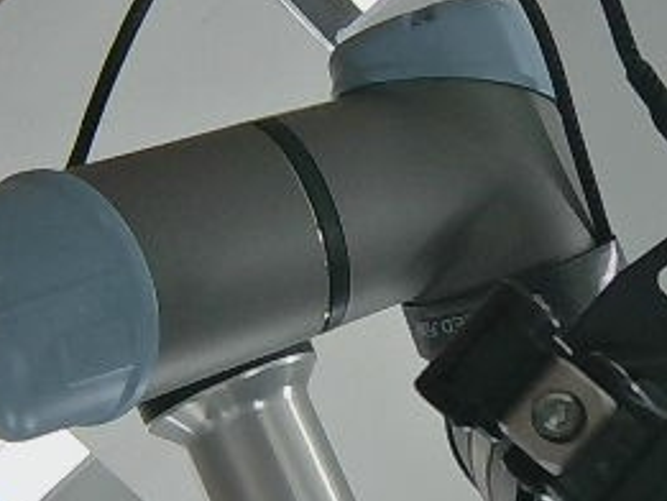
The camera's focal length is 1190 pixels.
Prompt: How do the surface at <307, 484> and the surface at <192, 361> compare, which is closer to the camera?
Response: I'd say the surface at <192, 361>.

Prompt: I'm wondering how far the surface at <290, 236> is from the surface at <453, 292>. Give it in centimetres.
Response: About 6.9cm.

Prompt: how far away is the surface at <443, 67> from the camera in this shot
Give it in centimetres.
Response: 43.1cm from the camera.

